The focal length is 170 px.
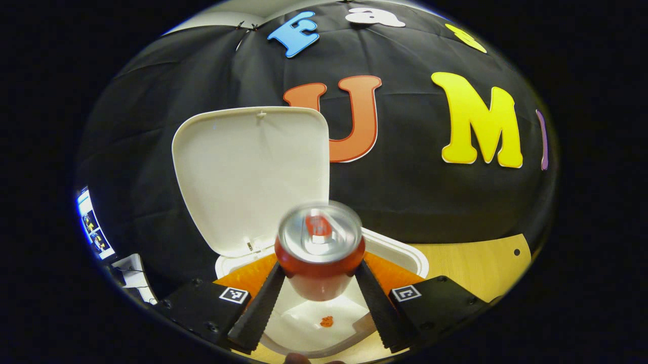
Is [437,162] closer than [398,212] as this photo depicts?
Yes

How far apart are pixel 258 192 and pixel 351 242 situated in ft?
0.403

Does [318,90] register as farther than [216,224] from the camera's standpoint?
Yes

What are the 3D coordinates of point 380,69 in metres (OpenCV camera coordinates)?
(0.172, -0.395, 0.334)

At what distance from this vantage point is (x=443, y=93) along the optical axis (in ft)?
0.924

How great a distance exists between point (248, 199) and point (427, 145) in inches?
17.02

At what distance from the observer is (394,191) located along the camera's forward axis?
431 mm

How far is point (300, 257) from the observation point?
8.6 cm

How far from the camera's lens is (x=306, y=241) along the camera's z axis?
3.51 inches

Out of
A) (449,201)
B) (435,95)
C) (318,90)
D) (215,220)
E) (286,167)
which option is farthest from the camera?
(318,90)

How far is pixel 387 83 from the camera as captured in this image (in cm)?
34.5

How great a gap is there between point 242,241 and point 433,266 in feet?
1.786

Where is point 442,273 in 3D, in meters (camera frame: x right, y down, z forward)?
(0.375, 0.309, 0.330)

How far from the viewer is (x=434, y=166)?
14.32 inches

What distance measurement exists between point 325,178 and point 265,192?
0.093 meters

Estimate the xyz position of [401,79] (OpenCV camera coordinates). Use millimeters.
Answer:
(223, -345, 323)

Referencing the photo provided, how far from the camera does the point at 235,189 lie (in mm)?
150

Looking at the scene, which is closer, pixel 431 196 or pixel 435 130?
pixel 435 130

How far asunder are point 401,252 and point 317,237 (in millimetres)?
131

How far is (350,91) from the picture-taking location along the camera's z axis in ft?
1.296

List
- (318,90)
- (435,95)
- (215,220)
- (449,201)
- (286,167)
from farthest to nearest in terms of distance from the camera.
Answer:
(318,90), (449,201), (435,95), (286,167), (215,220)

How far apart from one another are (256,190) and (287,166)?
0.049 meters

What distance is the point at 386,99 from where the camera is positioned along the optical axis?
1.193 feet
